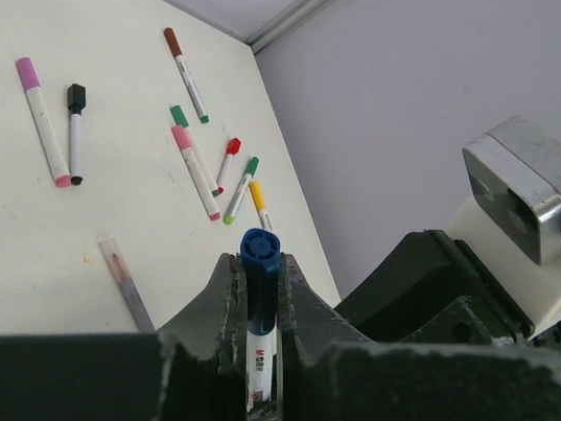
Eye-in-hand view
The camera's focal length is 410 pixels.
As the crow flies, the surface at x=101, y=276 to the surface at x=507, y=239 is 30 centimetres.
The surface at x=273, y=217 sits 59 centimetres from the camera.
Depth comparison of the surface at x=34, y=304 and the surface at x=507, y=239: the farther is the surface at x=34, y=304.
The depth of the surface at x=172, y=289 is 40 centimetres.
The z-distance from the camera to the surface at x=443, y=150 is 63 centimetres.
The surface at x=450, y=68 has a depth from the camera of 62 centimetres.
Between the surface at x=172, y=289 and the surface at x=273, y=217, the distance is 23 centimetres.
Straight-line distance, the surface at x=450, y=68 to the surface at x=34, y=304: 61 centimetres.
